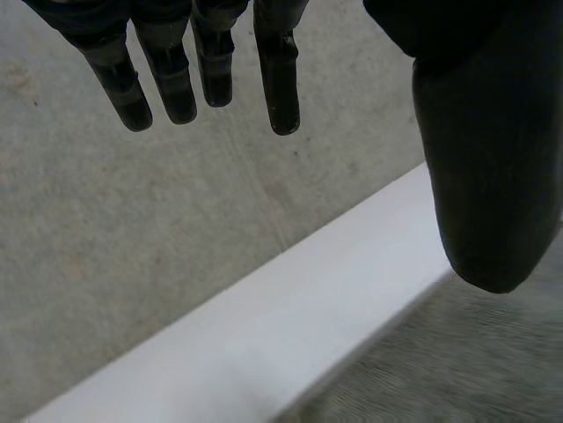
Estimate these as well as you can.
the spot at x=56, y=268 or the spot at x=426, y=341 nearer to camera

The spot at x=426, y=341

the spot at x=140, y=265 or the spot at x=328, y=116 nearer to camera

The spot at x=140, y=265

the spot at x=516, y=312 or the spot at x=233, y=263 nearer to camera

The spot at x=516, y=312

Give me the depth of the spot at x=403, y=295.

Around 35.4 cm

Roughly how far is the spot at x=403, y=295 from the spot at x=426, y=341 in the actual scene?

Around 10.0 cm

